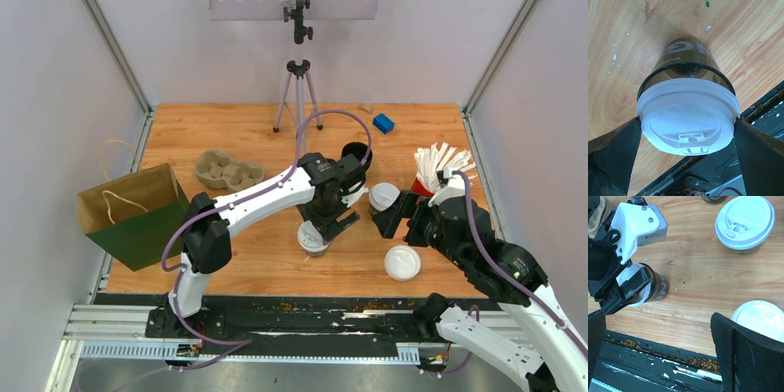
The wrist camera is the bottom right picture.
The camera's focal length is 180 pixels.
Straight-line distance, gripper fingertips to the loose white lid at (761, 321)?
0.24 m

